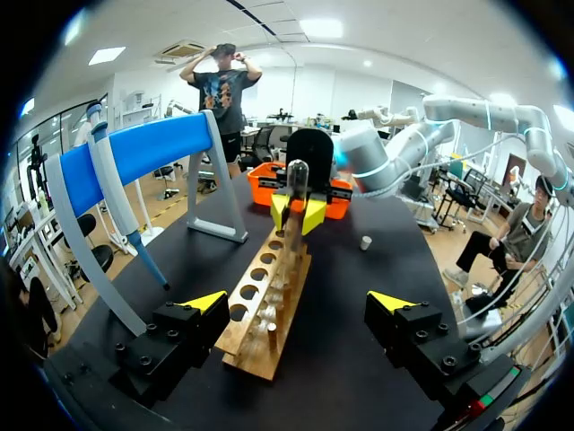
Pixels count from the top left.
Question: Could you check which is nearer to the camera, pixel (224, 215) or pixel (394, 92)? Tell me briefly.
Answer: The nearer one is pixel (224, 215).

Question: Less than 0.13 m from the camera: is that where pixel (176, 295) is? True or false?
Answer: false

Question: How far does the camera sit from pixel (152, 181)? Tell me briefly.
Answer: That's 2.645 m.

